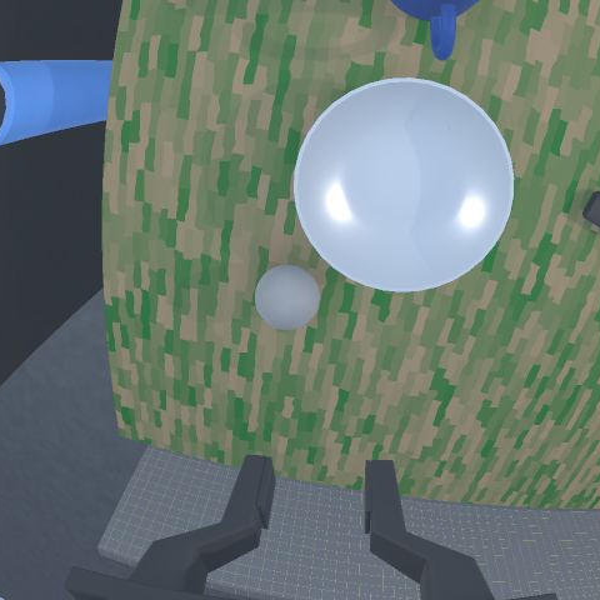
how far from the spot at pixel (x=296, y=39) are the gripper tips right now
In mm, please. 329 millimetres
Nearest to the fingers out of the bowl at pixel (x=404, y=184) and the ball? the ball
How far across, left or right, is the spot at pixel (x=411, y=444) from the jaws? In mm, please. 68 millimetres to the right
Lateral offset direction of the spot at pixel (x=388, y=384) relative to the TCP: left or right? right
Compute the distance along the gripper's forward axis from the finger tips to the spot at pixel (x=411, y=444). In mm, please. 285 millimetres
